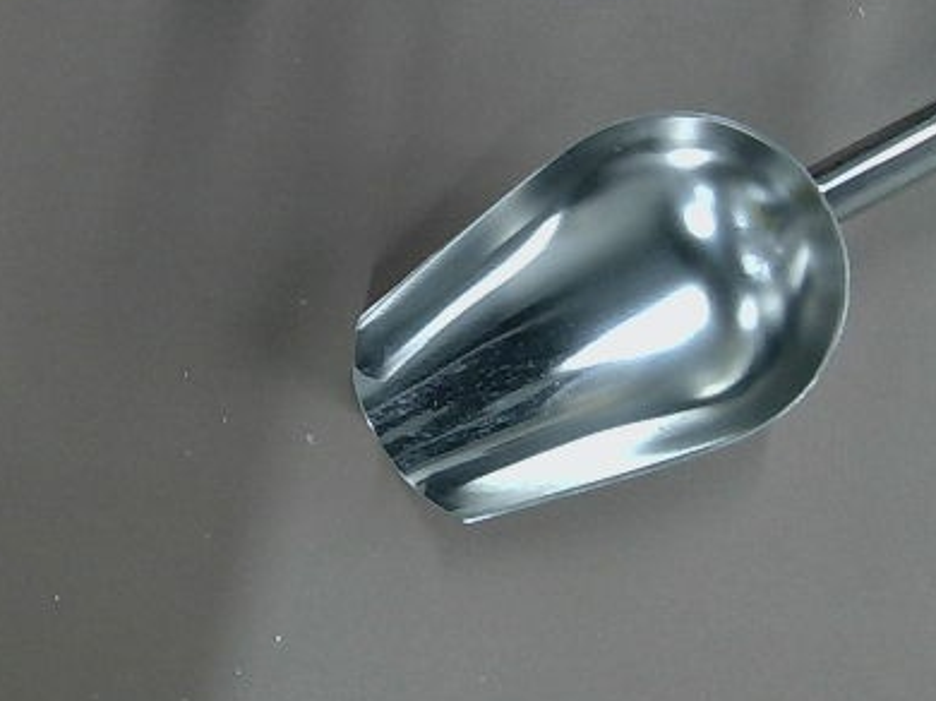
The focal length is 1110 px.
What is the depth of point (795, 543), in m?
0.353
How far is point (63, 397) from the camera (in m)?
0.352
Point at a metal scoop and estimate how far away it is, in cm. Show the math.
Location: (642, 306)
Edge pixels: (712, 115), (805, 393)
Apparent size = sqrt((805 - 712)^2 + (393 - 115)^2) = 293 px
Actual size ≈ 8.4 cm
Distance from the camera = focal length * actual size / apparent size = 1110 * 8.4 / 293 = 31.8 cm
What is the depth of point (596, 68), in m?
0.359
